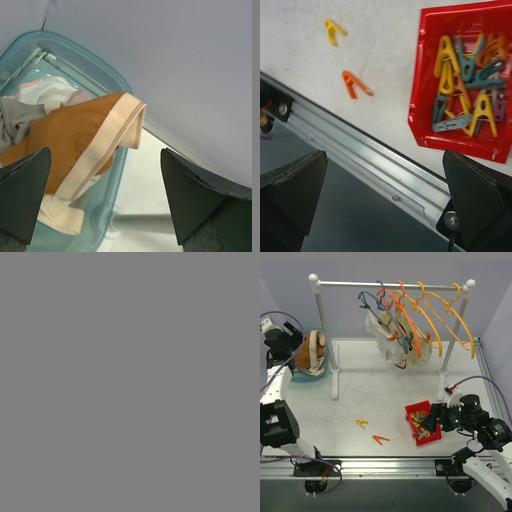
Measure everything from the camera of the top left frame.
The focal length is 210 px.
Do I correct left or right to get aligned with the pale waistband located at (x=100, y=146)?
left
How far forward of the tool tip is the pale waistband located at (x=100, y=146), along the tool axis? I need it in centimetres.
8
